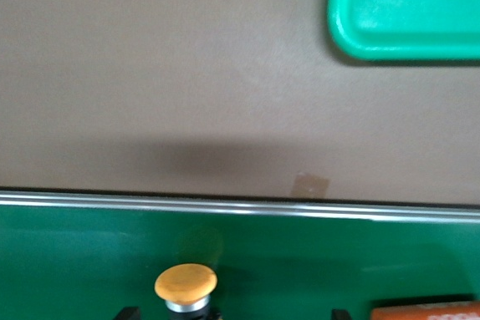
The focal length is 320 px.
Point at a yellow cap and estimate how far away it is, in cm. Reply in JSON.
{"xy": [186, 282], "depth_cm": 21.1}
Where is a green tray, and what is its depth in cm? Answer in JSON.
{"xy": [75, 257], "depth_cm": 22.4}
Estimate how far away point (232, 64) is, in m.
0.252
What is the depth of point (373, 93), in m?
0.257
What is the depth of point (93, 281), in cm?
23.0
